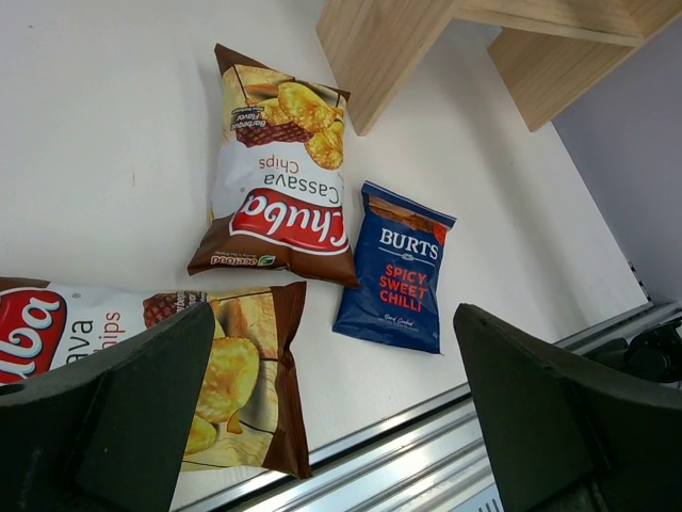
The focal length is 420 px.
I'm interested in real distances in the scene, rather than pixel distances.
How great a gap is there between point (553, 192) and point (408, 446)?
52.5cm

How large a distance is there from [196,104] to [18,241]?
0.244m

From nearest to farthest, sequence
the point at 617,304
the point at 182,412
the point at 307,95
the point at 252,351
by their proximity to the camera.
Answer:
1. the point at 182,412
2. the point at 252,351
3. the point at 307,95
4. the point at 617,304

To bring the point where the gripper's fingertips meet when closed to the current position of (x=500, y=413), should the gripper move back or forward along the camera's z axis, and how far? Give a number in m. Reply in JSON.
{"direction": "back", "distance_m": 0.038}

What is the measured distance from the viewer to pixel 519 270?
620mm

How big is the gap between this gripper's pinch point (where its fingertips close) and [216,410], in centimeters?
21.0

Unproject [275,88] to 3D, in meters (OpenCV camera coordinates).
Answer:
(-0.073, -0.187, 0.451)

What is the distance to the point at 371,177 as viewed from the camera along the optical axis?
0.568m

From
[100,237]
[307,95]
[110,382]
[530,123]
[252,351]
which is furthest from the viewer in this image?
[530,123]

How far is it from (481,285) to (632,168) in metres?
0.459

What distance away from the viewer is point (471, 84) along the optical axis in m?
0.751

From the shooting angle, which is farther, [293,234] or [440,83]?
[440,83]

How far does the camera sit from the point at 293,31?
61.5 cm

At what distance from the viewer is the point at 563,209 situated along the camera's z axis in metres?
0.725

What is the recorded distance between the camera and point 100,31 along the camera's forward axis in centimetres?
48.1

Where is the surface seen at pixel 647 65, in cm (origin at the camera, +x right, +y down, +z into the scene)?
(54.0, -34.4, 72.9)

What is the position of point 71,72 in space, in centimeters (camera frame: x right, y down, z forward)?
(-29.6, -20.5, 44.8)

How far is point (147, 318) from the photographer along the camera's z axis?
0.317 metres

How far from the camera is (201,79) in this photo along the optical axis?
515 mm

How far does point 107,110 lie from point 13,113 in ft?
0.271

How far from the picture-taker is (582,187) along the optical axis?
77.8cm

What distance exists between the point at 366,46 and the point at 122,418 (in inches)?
21.66

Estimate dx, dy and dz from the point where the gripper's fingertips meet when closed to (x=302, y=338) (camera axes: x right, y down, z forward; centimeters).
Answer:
(-4.1, 6.4, 29.4)

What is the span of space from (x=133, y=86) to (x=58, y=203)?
16.8 centimetres

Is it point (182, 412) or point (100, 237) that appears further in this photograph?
point (100, 237)

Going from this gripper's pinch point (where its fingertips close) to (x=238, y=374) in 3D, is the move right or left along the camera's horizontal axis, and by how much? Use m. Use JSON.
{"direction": "left", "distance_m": 0.080}

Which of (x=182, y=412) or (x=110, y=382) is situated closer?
(x=110, y=382)
